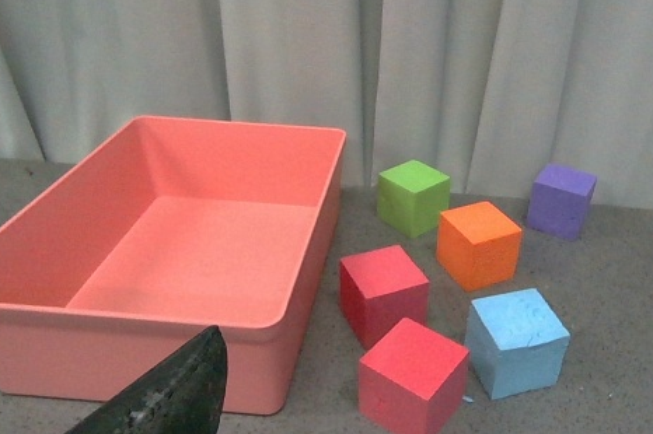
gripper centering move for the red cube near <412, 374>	3 millimetres left; 204 millimetres down
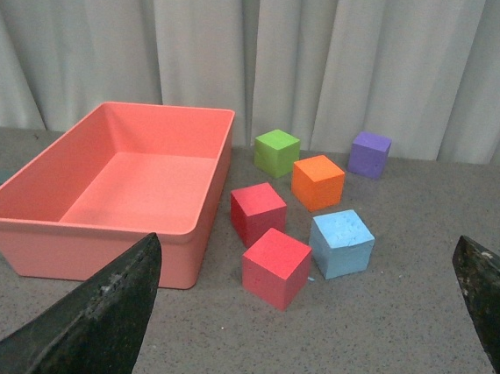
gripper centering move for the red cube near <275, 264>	5 millimetres left; 204 millimetres down
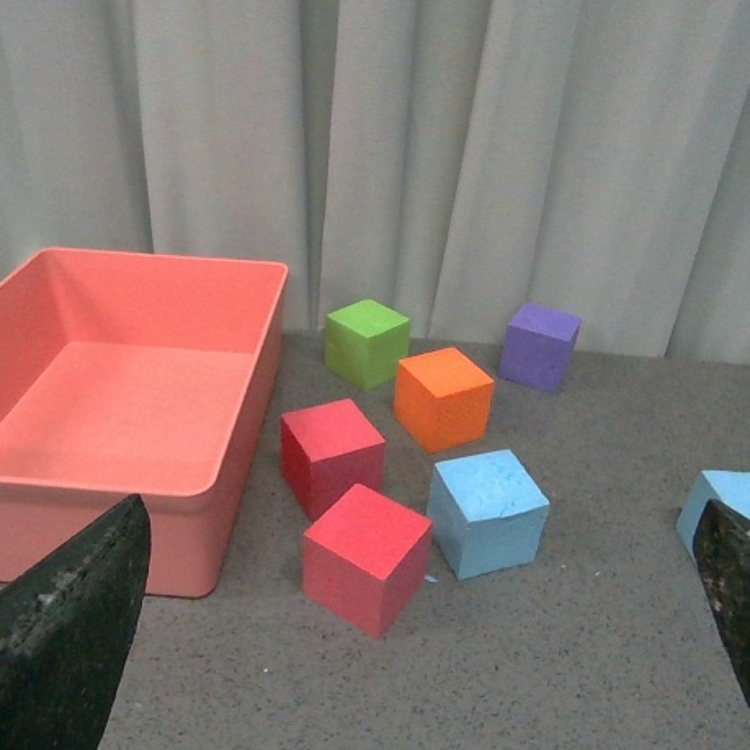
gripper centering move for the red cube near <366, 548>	3 millimetres left; 203 millimetres down
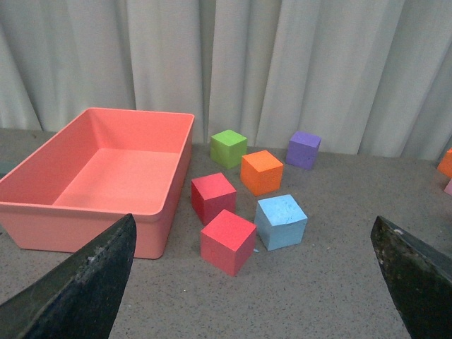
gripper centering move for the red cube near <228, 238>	5 millimetres left; 203 millimetres down
